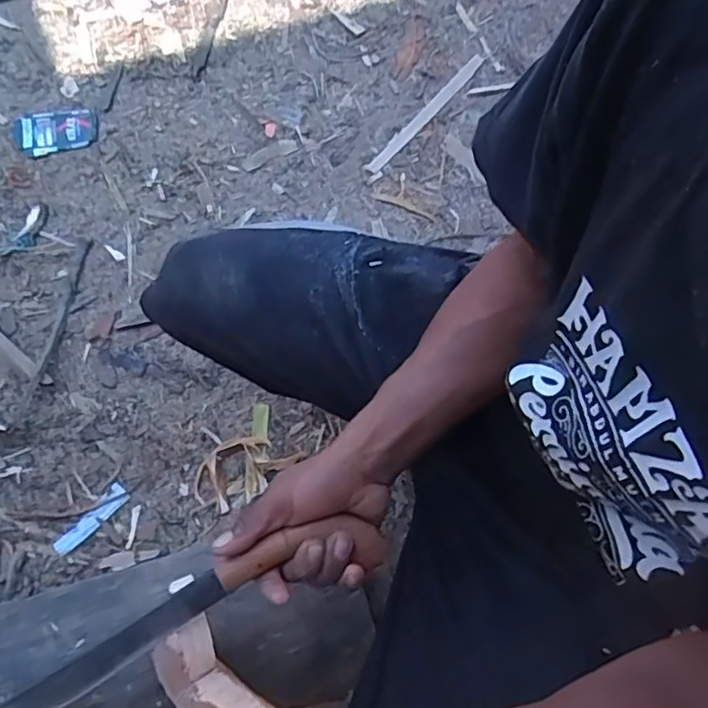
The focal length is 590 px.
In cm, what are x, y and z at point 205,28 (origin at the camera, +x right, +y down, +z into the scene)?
(-23.4, -51.3, 92.4)

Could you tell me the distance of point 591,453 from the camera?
353mm

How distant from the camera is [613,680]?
30.5 cm

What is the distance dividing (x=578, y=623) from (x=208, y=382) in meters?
0.526

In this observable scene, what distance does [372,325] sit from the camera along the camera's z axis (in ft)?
1.703

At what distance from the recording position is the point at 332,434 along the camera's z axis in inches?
30.71

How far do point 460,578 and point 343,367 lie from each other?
21.0 cm

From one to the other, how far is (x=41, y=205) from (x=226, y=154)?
272 millimetres

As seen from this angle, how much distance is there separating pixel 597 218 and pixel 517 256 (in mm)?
146

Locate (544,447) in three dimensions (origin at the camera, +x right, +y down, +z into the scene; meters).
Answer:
(0.133, 0.065, 0.409)

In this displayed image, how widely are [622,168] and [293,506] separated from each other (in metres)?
0.290

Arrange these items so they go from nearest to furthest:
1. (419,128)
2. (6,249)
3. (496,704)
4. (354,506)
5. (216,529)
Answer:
(354,506), (496,704), (216,529), (6,249), (419,128)

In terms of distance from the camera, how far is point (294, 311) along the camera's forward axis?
51.5cm

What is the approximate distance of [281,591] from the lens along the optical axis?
402 millimetres

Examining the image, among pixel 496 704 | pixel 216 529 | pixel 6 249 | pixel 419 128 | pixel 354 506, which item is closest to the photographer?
pixel 354 506

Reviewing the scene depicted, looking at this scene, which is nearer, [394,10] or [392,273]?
[392,273]

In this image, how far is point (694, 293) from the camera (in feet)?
0.770

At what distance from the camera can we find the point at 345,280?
1.699 ft

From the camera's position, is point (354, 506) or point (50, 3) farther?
point (50, 3)

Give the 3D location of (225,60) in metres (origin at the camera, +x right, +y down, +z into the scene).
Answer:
(-0.201, -0.459, 0.918)

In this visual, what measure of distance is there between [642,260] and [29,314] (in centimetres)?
77.6

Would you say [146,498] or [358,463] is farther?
[146,498]

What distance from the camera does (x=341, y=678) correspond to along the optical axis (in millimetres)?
672
